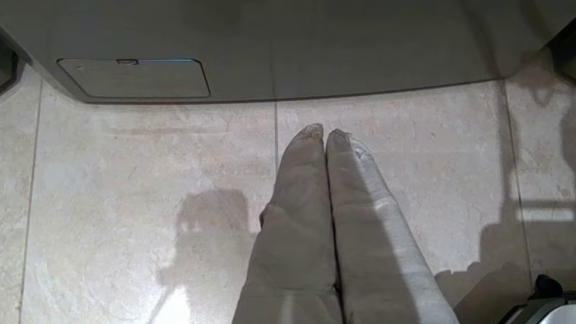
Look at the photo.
> Ranking the spot at pixel 154,55 and the spot at pixel 193,283 by distance from the camera, which comes out farther? Tell me briefly.
The spot at pixel 193,283 sits farther back.
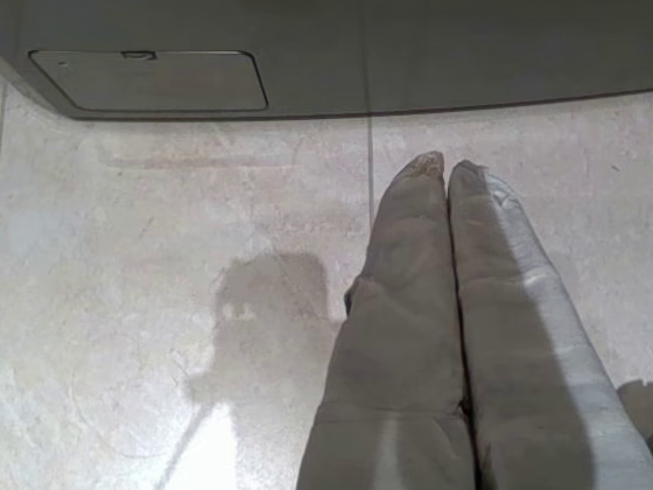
> Ranking the spot at pixel 133,372 and the spot at pixel 252,60 by distance from the camera, which comes out farther? Tell me briefly.
The spot at pixel 133,372 sits farther back.
